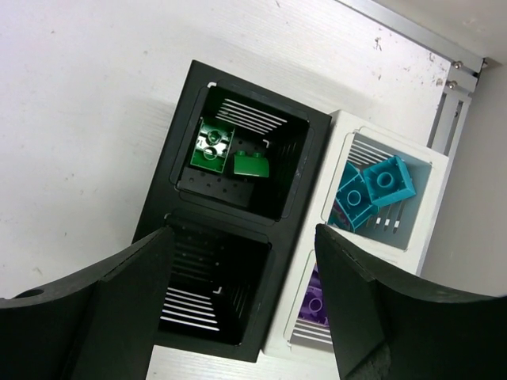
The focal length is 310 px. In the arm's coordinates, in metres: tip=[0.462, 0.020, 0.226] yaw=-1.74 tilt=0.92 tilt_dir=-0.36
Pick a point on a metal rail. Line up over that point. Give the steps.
Metal rail: at (455, 95)
Going straight down, the gripper lands at: (224, 223)
Offset right in the picture ≈ 0.348 m
Offset up in the picture ≈ 0.158 m
Picture right, in the arm's axes = (cos(yaw), sin(yaw)) = (cos(-1.74), sin(-1.74)) = (-0.168, -0.986)
Picture up, in the arm's axes = (-sin(yaw), cos(yaw)) = (0.986, -0.168)
Move = offset right * picture right + offset up * picture up = 0.348 * (-0.168, -0.986) + 0.158 * (0.986, -0.168) = (0.097, -0.370) m
Target = tip + move = (0.462, 0.020) + (0.097, -0.370) = (0.559, -0.350) m
Distance to move = sqrt(0.097^2 + (-0.370)^2) = 0.383 m
Lined up before the move (within 0.02 m)? 0.383 >= 0.02, so no
